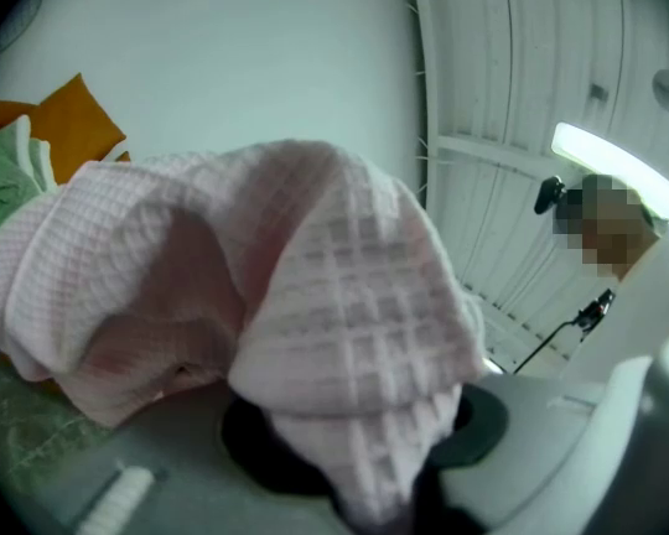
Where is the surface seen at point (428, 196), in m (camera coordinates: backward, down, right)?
(-1.992, -0.860, 1.105)

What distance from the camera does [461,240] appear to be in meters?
2.193

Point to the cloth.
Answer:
(322, 310)

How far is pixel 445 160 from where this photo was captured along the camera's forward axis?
160.0cm

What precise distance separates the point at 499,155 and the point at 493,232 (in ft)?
3.331

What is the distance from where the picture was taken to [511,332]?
202.2 cm

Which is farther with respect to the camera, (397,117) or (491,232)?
(491,232)

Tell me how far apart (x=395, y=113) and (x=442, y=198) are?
3.817 feet

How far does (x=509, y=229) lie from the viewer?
1491 millimetres

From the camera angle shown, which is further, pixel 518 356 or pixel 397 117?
pixel 518 356

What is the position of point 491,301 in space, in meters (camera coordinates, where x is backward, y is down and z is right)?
(-2.299, 0.536, 2.396)

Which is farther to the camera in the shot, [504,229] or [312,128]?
[504,229]

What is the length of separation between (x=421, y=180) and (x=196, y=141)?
2.199 m

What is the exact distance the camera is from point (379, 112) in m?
1.268

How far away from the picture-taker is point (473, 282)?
7.965ft

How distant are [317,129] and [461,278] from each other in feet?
9.314

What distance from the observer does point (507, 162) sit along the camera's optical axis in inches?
37.95

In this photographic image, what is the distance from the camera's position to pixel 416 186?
1.999 meters
